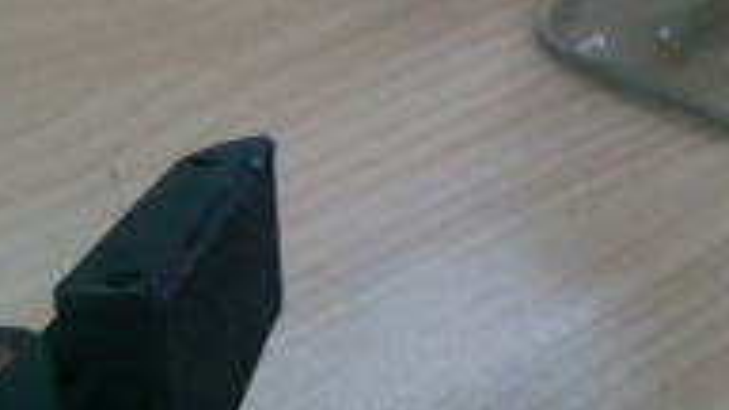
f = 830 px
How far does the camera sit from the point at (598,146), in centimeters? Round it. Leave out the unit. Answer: 18
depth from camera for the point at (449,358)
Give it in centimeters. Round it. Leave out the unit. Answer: 15
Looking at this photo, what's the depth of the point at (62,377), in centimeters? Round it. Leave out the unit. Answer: 7
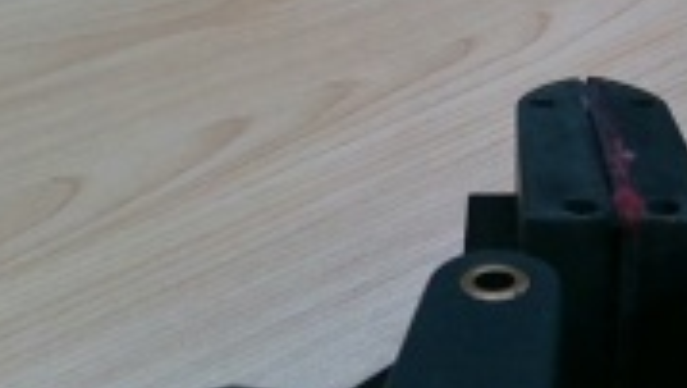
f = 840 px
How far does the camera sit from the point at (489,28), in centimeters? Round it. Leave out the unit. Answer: 29
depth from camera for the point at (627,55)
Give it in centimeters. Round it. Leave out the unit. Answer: 28
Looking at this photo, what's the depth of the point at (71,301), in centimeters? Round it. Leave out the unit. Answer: 23
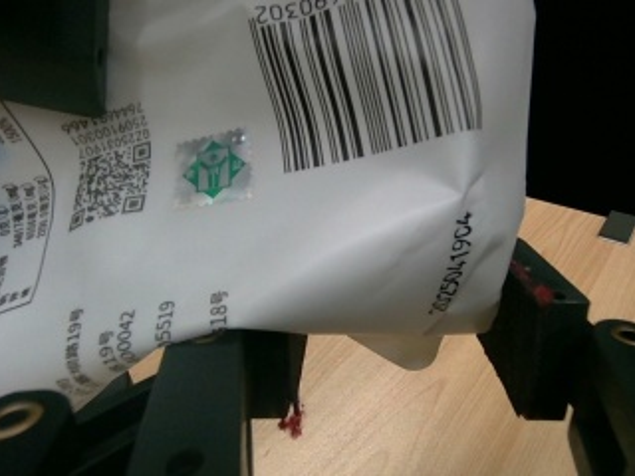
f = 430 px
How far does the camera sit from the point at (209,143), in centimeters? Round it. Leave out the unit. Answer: 7
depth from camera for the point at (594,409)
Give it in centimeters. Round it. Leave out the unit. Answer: 6
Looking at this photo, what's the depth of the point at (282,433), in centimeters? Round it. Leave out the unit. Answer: 20
